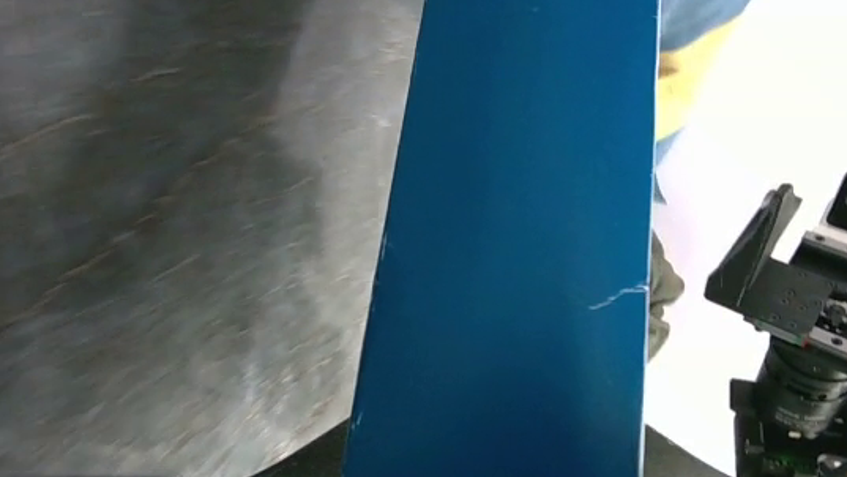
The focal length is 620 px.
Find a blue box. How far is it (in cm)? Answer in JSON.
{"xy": [494, 452], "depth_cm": 7.0}
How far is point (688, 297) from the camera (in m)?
0.79
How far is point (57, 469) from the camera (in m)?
0.11
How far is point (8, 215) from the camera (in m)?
0.10
